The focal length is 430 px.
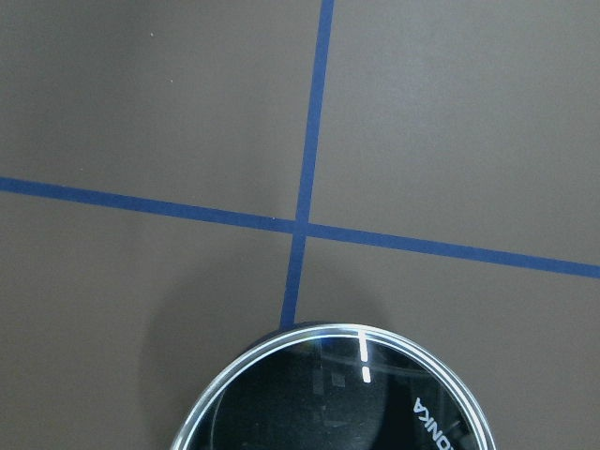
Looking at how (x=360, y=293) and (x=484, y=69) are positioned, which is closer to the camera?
(x=360, y=293)

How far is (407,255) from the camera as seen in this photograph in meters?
0.333

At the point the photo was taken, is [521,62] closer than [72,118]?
No

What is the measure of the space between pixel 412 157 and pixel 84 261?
10.06 inches

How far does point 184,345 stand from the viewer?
0.309 metres

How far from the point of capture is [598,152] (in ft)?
1.178

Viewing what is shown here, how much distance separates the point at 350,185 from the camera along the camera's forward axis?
0.335 meters

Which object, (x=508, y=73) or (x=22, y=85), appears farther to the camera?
(x=508, y=73)

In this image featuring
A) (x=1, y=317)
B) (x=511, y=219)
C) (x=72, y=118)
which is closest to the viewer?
(x=1, y=317)

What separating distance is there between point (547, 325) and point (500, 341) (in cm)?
4.1

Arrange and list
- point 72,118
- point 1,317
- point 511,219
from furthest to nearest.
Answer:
point 511,219
point 72,118
point 1,317

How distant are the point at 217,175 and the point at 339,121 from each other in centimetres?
10.3

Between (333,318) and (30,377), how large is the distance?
8.41 inches

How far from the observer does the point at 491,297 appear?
13.24 inches

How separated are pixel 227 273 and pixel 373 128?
0.159 meters

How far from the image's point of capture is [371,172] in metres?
0.337

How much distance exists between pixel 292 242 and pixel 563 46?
0.286 metres

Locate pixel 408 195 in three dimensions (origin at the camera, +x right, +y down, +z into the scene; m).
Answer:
(0.084, -0.024, 0.338)

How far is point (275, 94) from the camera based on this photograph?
1.105ft

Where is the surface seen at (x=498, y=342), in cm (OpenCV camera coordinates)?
(15.2, 8.9, 33.3)

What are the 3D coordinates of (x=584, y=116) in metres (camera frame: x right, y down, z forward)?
(0.237, -0.092, 0.362)

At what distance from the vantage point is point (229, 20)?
340 millimetres

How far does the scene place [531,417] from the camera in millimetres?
329
